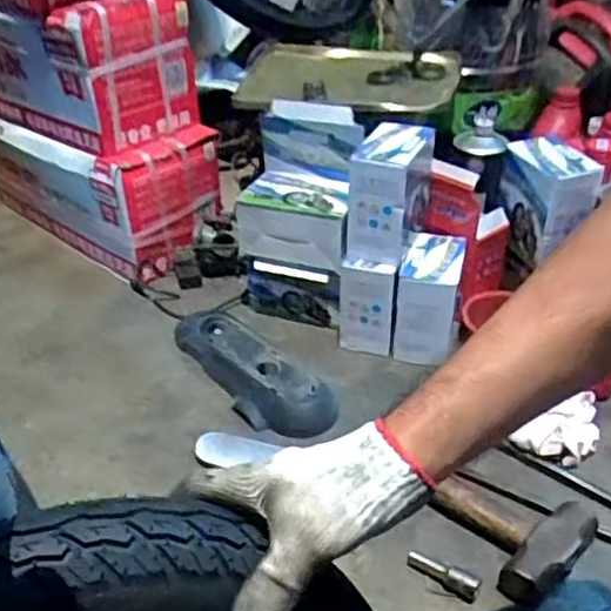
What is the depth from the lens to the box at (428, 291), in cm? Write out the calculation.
Edge pixels: (436, 235), (421, 366)
Physical size across the view ≈ 18.8 cm
Apparent size = √((436 − 421)² + (366 − 235)²) = 132 px
Focal length ≈ 700 px
Depth = focal length × physical size ÷ apparent size = 700 × 18.8 ÷ 132 = 99.7 cm
